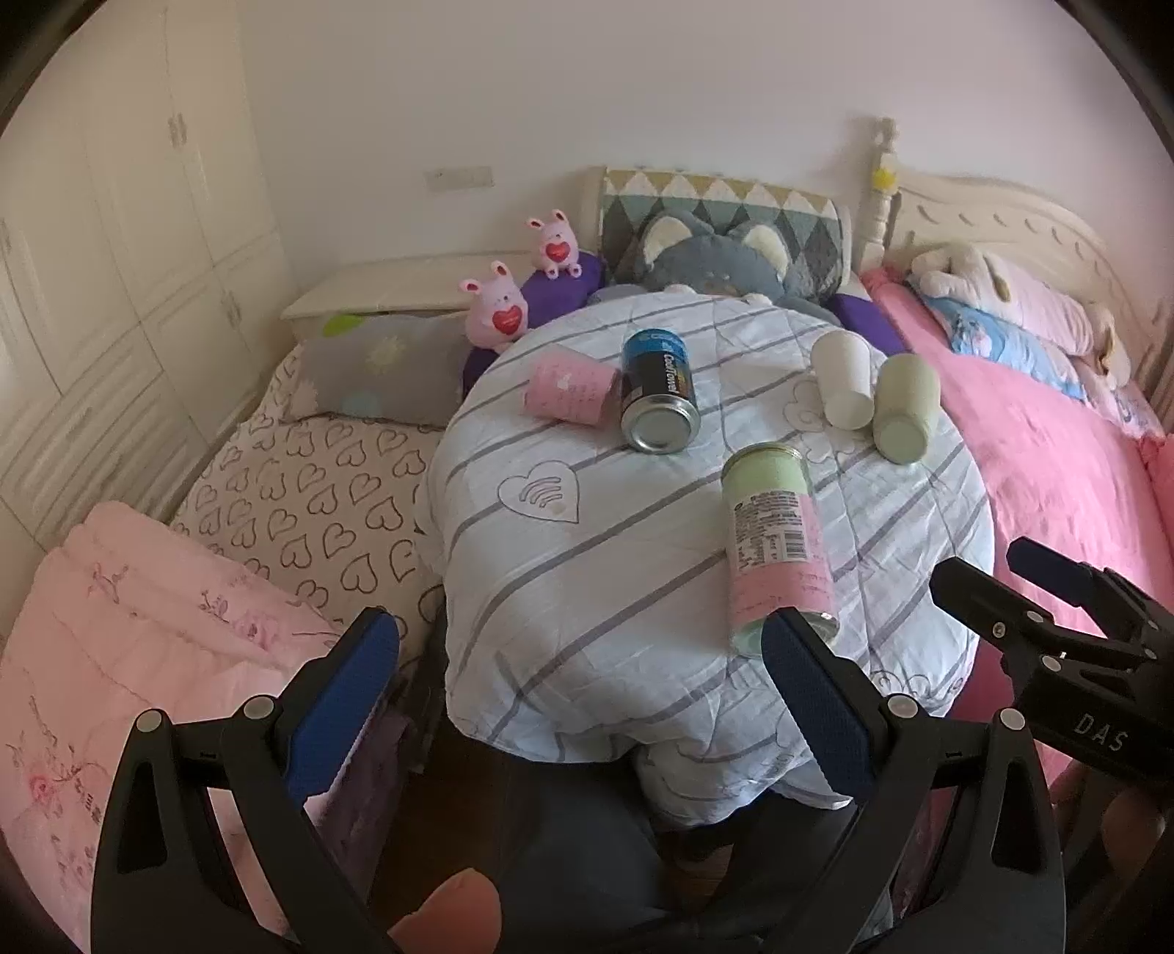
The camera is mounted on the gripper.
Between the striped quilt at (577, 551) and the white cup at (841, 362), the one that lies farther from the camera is the white cup.
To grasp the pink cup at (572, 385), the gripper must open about 67 mm.
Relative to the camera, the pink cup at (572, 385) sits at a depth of 371 mm.
